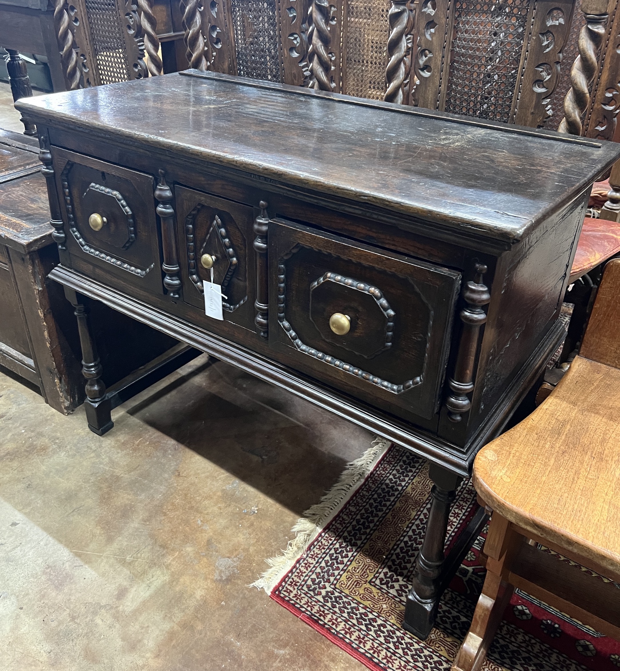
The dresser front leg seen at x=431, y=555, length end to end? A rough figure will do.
0.4 m.
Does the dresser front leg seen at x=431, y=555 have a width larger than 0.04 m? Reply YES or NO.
YES.
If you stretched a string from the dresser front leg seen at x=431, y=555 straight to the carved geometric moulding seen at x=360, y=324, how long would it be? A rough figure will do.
0.5 m.
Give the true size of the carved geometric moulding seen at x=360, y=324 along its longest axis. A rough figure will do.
0.4 m.
